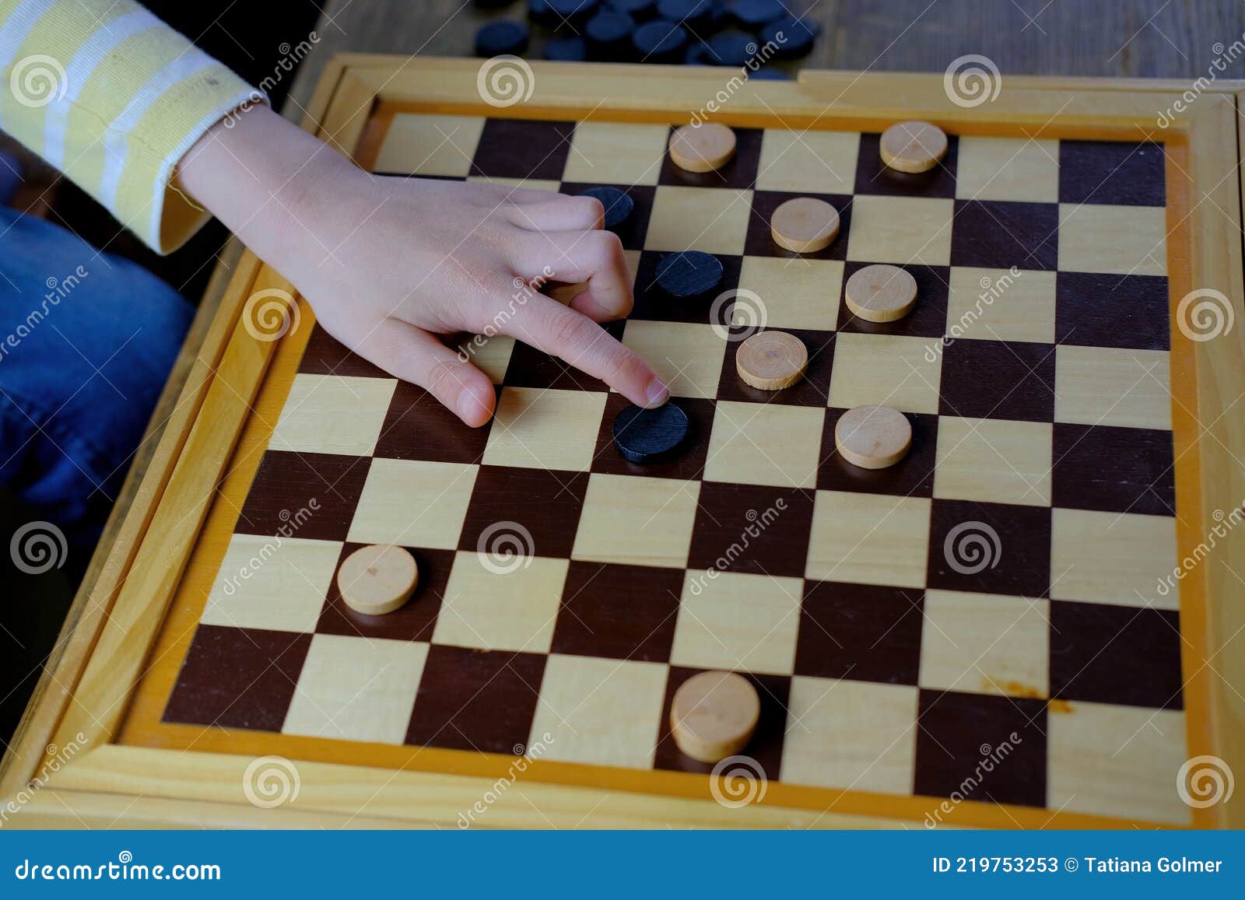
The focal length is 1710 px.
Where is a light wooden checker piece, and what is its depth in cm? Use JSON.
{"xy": [377, 579], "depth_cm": 46.6}
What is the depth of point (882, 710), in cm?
43.4
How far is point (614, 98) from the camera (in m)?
0.593
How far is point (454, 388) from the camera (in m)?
0.506
